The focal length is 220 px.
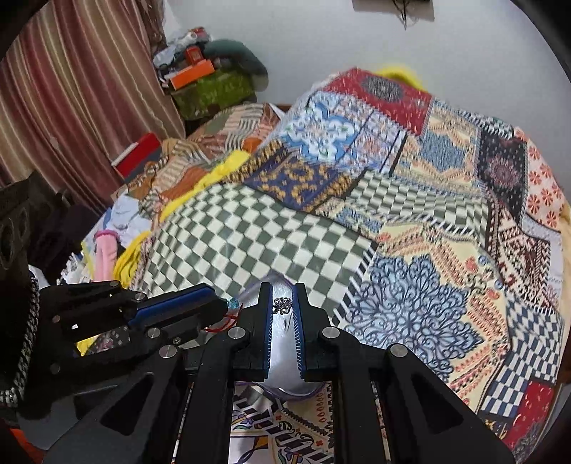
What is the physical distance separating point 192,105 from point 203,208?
1.399m

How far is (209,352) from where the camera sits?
0.219 ft

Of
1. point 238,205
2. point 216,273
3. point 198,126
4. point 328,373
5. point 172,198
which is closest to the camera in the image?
point 328,373

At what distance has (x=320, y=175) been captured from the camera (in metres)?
0.297

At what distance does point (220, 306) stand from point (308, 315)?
0.057 meters

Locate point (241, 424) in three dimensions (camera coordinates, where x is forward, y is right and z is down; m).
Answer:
(0.126, -0.029, 0.150)

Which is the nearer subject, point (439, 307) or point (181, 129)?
point (439, 307)

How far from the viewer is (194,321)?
0.105 meters

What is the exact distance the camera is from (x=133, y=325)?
0.093 meters

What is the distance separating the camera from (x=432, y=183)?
0.284 meters

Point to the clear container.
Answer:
[286,357]

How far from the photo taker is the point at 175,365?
5.9 centimetres

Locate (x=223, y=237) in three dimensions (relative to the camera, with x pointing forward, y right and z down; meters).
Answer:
(0.231, -0.058, 0.002)

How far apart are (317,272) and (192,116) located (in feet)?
5.258

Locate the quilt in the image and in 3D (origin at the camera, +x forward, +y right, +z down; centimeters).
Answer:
(446, 232), at (18.8, 18.2, -0.4)

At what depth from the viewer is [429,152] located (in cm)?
33.9

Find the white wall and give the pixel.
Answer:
(357, 43)

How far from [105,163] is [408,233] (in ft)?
5.787

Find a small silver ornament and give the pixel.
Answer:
[283, 304]

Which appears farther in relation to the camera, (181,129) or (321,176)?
(181,129)

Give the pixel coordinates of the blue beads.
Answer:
[233, 303]

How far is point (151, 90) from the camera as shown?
3.807ft

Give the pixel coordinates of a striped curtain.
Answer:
[71, 107]
